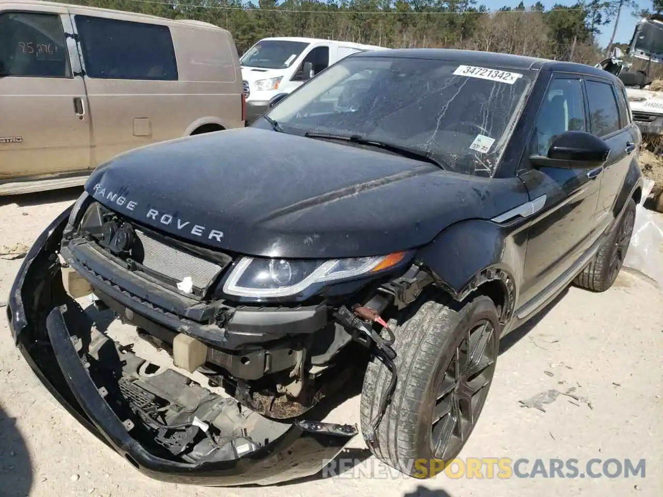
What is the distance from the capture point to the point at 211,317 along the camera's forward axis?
191 centimetres

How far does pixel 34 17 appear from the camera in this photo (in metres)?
5.37

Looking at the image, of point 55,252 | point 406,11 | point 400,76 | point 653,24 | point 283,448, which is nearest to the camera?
point 283,448

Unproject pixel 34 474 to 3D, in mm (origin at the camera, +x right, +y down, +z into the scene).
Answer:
(-1304, 992, 2352)

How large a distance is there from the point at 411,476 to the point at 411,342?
0.65 m

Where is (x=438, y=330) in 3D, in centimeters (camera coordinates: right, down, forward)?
(44, 34, 219)

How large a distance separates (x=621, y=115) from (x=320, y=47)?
7.82 meters

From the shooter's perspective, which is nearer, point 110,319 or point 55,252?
point 55,252

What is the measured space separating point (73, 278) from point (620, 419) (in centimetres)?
307

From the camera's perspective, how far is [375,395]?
7.06 feet

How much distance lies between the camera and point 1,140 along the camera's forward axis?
5.23 meters

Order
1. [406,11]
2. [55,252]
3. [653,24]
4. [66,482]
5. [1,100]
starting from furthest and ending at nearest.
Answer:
[406,11] > [653,24] > [1,100] > [55,252] > [66,482]

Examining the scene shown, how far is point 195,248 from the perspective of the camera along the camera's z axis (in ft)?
6.66

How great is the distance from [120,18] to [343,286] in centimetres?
554

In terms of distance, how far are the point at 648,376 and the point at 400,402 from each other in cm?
236

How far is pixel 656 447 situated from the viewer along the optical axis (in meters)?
2.93

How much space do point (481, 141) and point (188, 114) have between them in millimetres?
4658

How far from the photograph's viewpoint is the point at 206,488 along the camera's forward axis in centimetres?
235

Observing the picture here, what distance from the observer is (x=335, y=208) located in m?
2.08

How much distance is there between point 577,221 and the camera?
134 inches

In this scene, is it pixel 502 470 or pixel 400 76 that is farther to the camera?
pixel 400 76

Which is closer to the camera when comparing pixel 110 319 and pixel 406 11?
pixel 110 319

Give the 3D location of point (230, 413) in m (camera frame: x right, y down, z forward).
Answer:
(-0.44, 0.72, 2.34)
